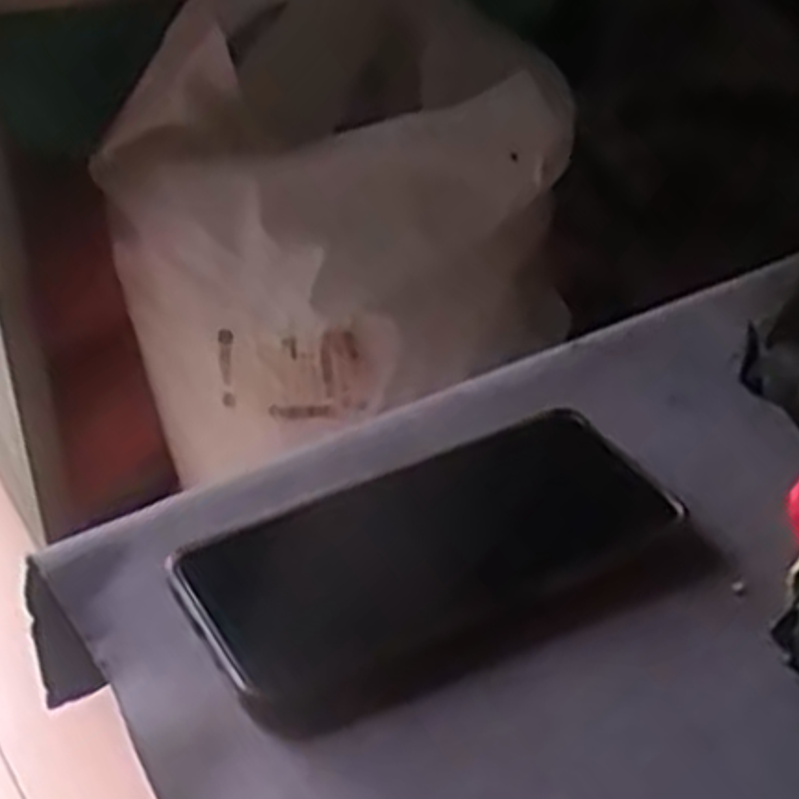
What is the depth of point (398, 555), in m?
0.453
